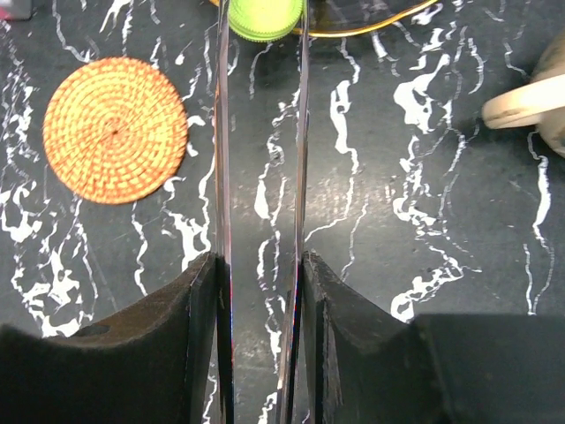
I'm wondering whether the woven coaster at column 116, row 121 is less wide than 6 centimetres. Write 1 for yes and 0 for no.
0
